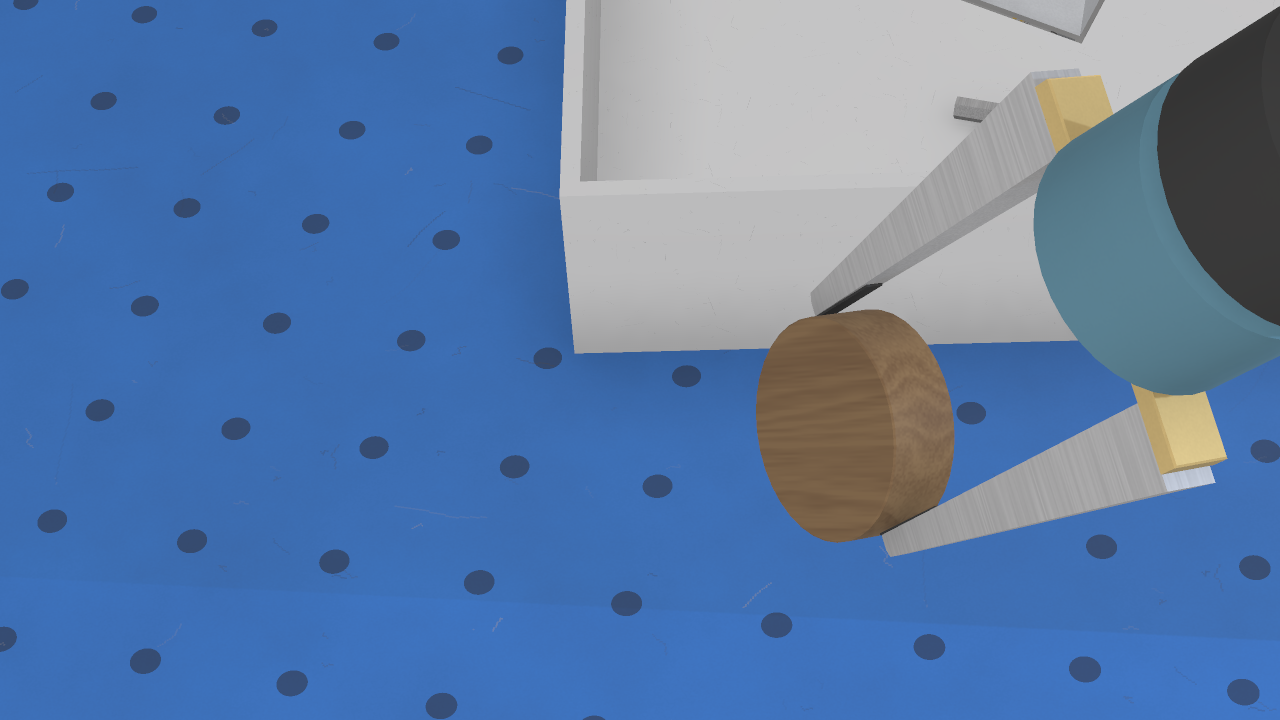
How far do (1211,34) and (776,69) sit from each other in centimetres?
15.8

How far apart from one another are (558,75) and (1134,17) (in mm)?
211

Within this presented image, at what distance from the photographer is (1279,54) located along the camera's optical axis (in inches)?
24.39

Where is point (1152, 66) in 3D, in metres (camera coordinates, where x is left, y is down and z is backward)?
(-0.184, -0.105, -1.050)

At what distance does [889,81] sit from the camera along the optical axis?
3.448ft

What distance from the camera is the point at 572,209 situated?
3.032ft

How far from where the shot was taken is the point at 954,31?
3.500 feet

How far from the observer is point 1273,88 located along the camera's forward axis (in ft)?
2.021

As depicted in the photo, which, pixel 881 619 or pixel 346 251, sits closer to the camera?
pixel 881 619

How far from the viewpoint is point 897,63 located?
3.468 ft

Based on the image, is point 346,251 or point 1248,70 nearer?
point 1248,70

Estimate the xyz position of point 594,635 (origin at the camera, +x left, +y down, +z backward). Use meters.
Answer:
(0.014, 0.085, -0.900)

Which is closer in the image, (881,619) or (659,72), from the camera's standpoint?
(881,619)

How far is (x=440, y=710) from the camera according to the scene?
0.884 m

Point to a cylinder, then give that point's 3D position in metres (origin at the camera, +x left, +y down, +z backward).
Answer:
[854,424], at (-0.057, 0.017, -0.782)

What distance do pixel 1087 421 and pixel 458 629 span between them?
0.215 metres

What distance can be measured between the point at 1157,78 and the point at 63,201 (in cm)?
39.2

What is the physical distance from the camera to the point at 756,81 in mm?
1054
